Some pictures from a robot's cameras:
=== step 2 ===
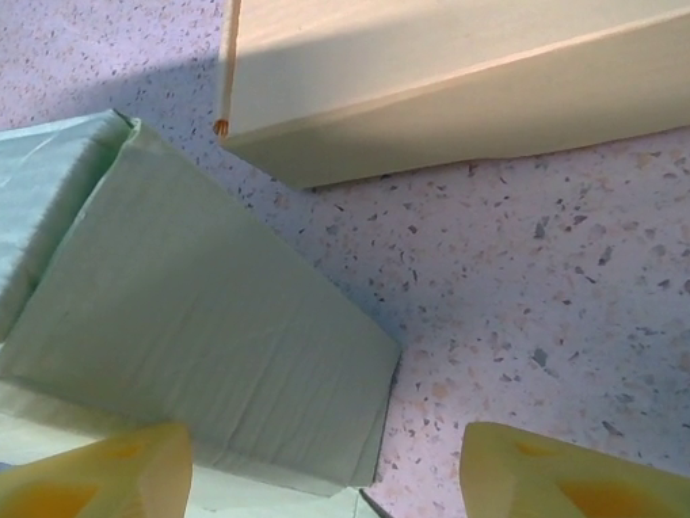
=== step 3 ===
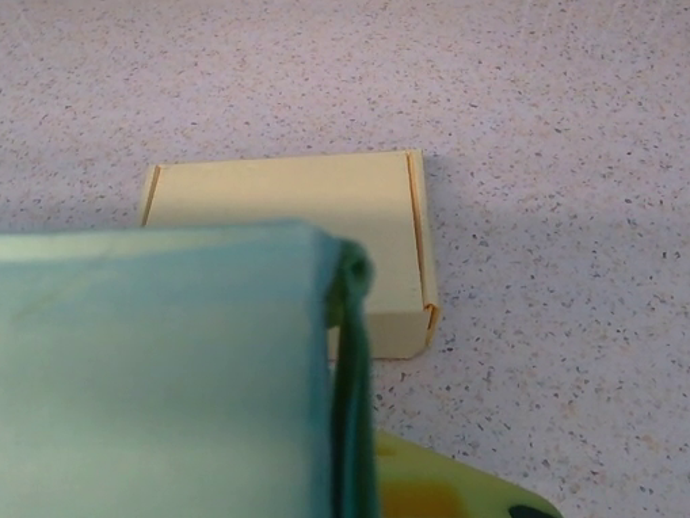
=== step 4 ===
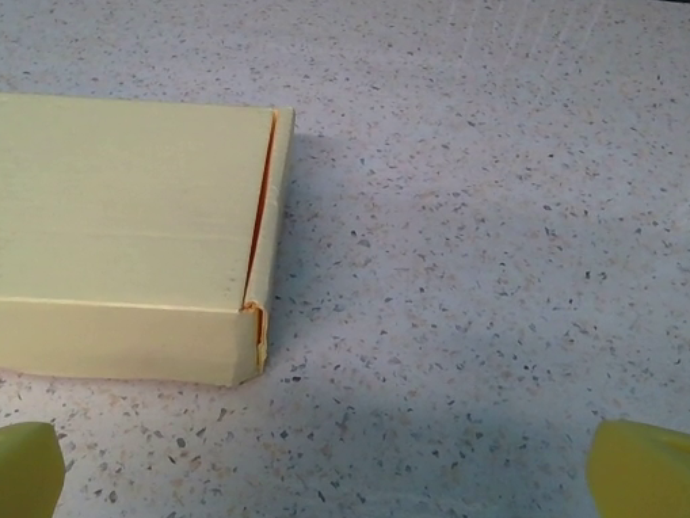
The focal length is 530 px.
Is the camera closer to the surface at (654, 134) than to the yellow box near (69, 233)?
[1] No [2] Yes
1
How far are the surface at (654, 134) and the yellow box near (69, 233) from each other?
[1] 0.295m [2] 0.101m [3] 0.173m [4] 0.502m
1
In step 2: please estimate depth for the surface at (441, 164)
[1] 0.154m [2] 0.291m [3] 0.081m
1
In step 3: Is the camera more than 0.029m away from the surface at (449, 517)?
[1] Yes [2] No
1
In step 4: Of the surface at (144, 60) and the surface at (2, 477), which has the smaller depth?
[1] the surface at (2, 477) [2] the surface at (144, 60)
1
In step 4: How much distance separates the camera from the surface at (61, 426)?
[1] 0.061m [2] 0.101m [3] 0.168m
3
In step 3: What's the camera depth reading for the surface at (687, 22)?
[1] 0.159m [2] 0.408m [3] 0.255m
2
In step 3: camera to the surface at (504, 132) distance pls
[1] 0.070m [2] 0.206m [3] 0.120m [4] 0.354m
4
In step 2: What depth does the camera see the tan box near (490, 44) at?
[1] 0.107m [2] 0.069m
1
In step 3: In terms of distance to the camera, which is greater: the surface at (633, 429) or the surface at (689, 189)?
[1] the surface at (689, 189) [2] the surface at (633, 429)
1
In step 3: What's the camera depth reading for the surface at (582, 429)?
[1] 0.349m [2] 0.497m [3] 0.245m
3
